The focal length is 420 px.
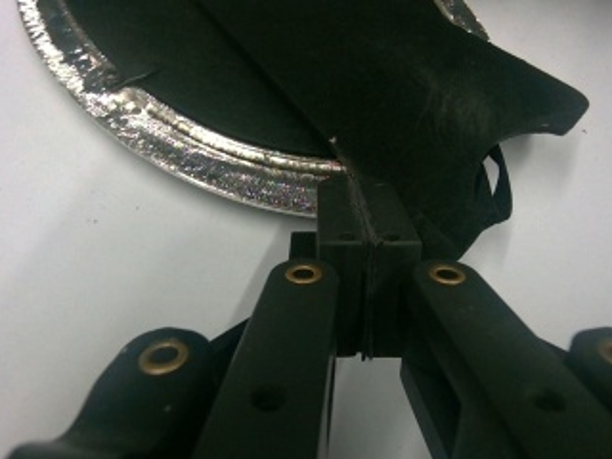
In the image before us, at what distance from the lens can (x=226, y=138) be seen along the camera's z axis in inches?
4.18

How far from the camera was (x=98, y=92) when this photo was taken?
0.11 metres

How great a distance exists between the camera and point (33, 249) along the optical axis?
0.354ft

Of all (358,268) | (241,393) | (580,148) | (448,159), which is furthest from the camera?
(580,148)

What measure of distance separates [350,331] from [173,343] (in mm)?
33

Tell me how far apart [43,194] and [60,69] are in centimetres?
3.4

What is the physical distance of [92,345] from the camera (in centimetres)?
9.9

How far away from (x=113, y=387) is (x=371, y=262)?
4.6 centimetres

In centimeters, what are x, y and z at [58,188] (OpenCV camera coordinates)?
(-6.7, -1.1, 11.5)

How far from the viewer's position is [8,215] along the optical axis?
111mm

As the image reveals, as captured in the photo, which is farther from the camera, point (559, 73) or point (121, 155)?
point (559, 73)

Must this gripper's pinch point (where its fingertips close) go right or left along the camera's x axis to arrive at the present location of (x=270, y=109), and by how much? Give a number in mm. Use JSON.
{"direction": "left", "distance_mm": 19}

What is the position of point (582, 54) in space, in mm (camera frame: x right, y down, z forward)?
(101, -64, 146)

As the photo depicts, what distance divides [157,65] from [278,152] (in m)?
0.04

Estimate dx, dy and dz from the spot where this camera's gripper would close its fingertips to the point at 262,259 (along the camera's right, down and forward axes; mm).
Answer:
(-21, 12, 2)

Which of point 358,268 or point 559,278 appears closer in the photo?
point 358,268

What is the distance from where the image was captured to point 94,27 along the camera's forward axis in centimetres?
12.0

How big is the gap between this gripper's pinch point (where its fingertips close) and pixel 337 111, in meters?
0.03

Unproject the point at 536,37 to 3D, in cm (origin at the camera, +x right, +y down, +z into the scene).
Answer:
(8.5, -7.1, 14.9)

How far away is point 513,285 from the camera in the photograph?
0.11 metres

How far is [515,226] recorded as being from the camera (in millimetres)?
116

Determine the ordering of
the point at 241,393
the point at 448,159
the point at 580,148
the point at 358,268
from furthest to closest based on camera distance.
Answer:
the point at 580,148
the point at 448,159
the point at 358,268
the point at 241,393

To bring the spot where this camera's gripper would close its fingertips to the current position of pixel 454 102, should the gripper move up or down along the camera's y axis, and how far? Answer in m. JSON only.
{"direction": "up", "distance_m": 0.029}

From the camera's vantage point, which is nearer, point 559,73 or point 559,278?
point 559,278

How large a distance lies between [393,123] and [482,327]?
64 millimetres

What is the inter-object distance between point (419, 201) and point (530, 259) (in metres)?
0.04

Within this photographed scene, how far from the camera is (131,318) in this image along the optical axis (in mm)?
102
